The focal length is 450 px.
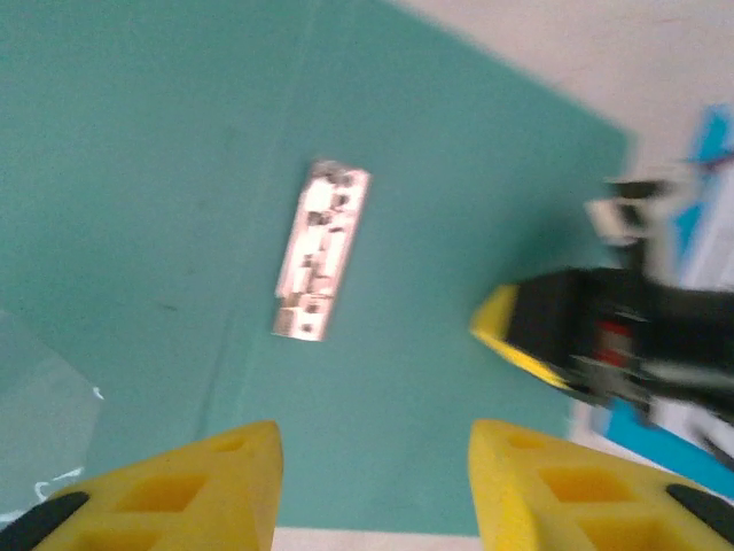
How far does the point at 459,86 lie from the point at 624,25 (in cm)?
15.4

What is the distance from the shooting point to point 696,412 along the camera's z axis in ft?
1.21

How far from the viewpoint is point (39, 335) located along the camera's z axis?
0.674 feet

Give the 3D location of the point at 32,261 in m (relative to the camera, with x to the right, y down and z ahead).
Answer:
(-0.153, -0.006, 0.204)

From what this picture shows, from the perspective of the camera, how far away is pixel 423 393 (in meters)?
0.28

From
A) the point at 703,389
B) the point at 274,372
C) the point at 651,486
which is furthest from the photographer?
the point at 274,372

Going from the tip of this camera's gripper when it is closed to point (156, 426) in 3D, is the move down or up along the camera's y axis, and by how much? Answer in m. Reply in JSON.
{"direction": "down", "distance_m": 0.041}

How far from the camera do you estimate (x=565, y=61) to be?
30.7 centimetres

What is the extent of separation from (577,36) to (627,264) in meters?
0.19

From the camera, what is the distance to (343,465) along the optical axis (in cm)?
26.2

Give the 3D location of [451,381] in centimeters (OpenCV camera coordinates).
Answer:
(5.3, 6.7, 28.4)

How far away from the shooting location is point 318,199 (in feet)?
0.82

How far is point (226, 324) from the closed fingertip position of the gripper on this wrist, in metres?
0.16

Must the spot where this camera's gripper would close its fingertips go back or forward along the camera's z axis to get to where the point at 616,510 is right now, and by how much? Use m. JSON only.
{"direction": "back", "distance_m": 0.035}

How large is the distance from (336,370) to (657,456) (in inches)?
11.01

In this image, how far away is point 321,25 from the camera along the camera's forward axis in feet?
0.81

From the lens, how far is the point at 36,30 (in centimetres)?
20.0

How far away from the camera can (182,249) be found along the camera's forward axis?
0.741 feet

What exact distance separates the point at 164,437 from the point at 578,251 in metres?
0.28

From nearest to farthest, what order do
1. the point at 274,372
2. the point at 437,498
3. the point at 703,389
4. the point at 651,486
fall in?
1. the point at 651,486
2. the point at 703,389
3. the point at 274,372
4. the point at 437,498

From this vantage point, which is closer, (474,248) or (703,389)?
(703,389)

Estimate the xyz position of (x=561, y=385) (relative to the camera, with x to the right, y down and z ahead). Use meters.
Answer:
(0.107, 0.061, 0.247)

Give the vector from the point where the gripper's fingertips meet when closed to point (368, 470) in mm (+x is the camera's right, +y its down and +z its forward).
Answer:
(-1, 81, 174)

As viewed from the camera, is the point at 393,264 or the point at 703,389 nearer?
the point at 703,389

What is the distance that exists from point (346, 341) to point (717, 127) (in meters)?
0.35

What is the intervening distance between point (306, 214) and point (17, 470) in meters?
0.18

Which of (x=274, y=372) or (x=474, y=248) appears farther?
(x=474, y=248)
